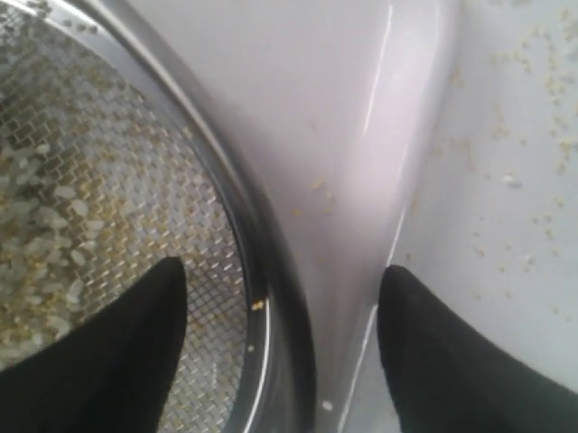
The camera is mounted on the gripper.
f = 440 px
- In this image, how far are the gripper's fingertips from the tray at 361,135 in m?
- 0.055 meters
